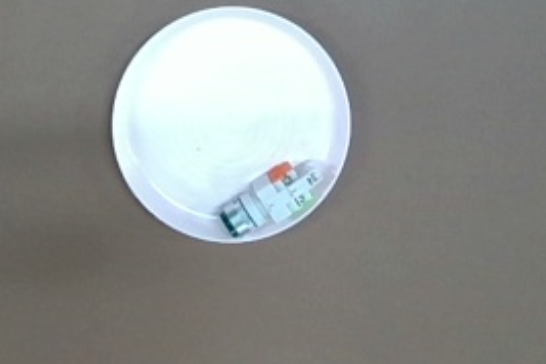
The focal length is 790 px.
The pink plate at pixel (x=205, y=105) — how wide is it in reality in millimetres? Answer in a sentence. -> For the pink plate at pixel (x=205, y=105), the width is 186 millimetres.
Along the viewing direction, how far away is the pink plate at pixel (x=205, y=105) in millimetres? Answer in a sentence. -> Relative to the camera, the pink plate at pixel (x=205, y=105) sits at a depth of 624 millimetres.
